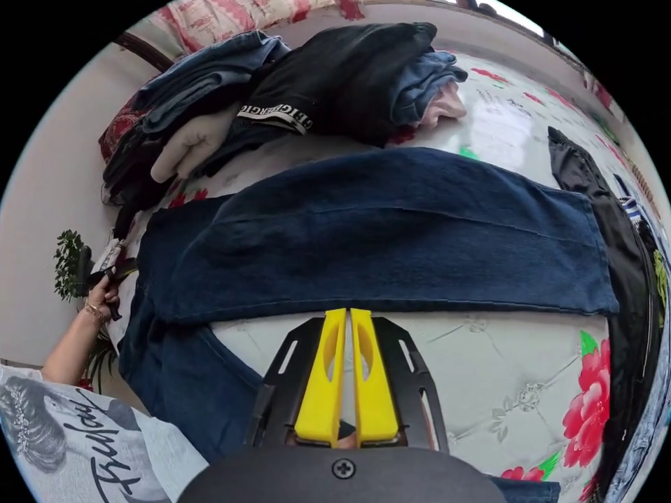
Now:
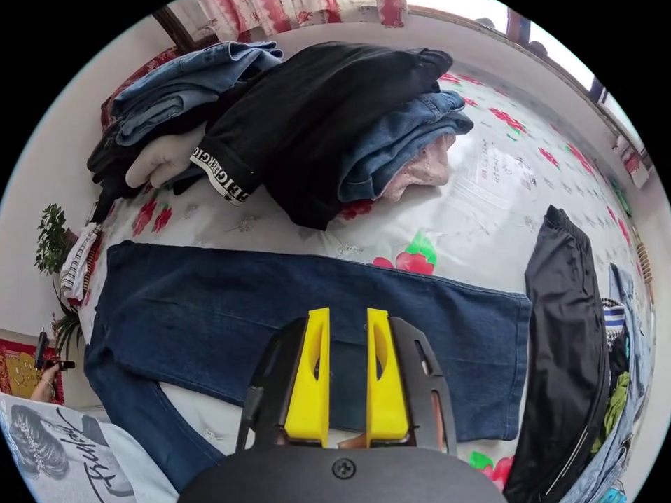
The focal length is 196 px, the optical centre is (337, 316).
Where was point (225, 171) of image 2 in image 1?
[289, 105]
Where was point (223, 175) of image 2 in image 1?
[287, 107]
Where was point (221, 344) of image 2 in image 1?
[298, 259]
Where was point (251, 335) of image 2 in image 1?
[336, 237]
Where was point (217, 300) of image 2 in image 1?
[289, 215]
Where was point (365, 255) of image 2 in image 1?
hidden
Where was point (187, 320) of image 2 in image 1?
[249, 251]
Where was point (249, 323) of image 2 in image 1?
[332, 225]
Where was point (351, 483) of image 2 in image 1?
on the gripper
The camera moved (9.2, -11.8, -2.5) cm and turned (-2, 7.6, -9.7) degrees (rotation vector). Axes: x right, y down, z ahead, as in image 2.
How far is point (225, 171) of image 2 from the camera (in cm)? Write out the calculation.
Match in image 1: (289, 105)
Lens distortion: too large to triangulate
Estimated depth ≈ 16.7 cm
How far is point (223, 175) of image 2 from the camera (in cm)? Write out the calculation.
Match in image 1: (287, 107)
Lens distortion: too large to triangulate
Estimated depth ≈ 16.8 cm
